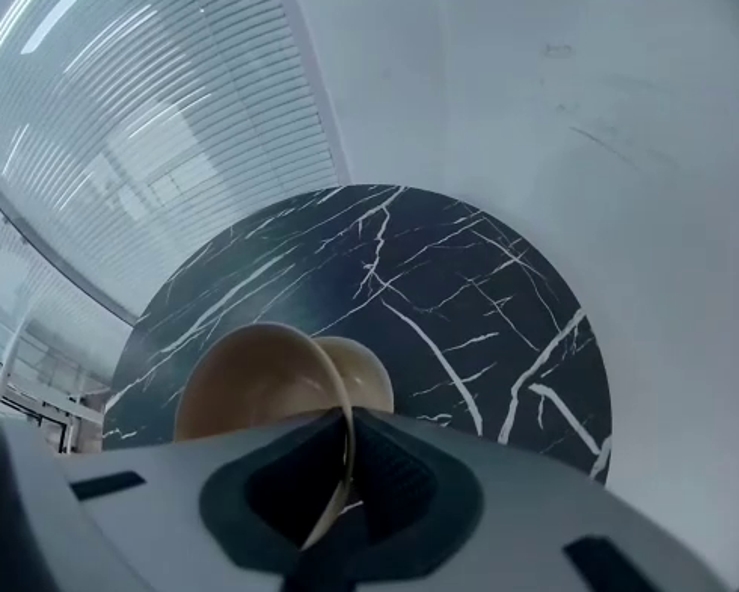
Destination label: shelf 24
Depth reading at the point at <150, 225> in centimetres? 50.7 centimetres
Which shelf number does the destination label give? The label gives shelf 24.
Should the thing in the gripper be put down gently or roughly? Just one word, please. Gently
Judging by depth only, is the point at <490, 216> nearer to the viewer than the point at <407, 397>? Nope
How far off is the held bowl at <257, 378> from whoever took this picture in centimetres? 13.8 centimetres
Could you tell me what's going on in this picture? A gripper is holding a tan bowl by its edge, with another light tan bowl next to it, above a round dark table with a marble-like pattern.
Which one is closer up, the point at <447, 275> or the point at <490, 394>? The point at <490, 394>
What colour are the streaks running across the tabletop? The streaks on the tabletop are white.
